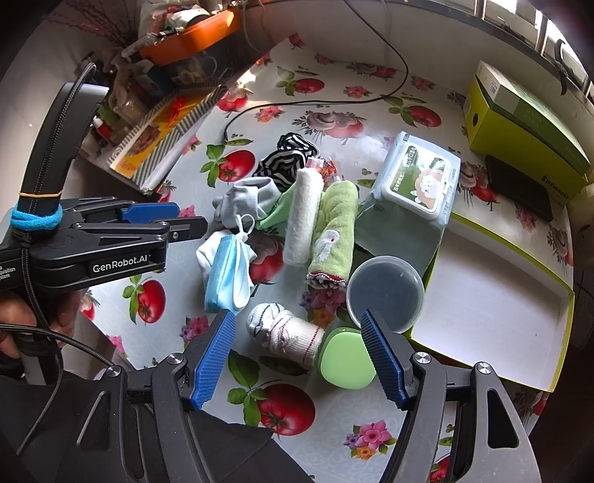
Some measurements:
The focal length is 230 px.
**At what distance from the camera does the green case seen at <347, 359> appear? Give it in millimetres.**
roughly 169 millimetres

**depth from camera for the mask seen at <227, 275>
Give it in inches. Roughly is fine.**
roughly 9 inches

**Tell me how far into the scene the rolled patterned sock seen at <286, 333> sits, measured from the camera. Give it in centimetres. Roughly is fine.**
roughly 20 centimetres

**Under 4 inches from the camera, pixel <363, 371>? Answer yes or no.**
no

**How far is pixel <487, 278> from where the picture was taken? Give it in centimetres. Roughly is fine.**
roughly 21 centimetres

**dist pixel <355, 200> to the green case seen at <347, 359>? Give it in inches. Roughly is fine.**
roughly 6 inches

